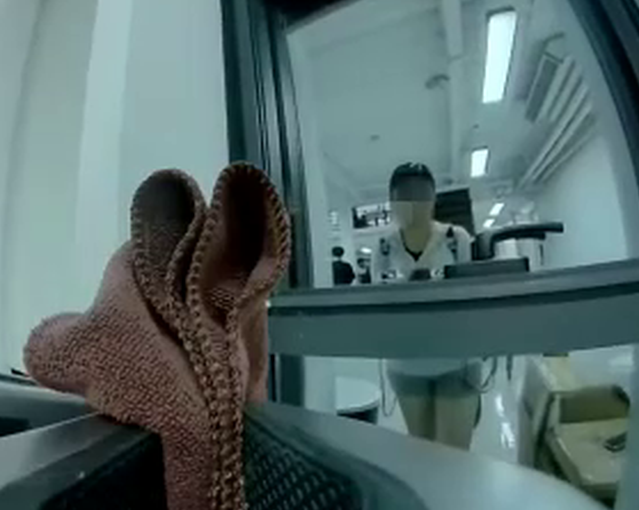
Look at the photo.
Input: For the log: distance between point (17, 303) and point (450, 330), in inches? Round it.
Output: 43 in
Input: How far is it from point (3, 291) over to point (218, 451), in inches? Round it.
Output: 47 in
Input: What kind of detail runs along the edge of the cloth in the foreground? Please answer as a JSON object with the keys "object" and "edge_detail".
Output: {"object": "cloth", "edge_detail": "stitching"}
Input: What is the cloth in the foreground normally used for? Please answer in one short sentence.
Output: It is normally used for wiping or drying surfaces.
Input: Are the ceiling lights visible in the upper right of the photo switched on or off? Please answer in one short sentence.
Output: The ceiling lights are switched on.
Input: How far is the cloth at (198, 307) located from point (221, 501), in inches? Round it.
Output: 2 in
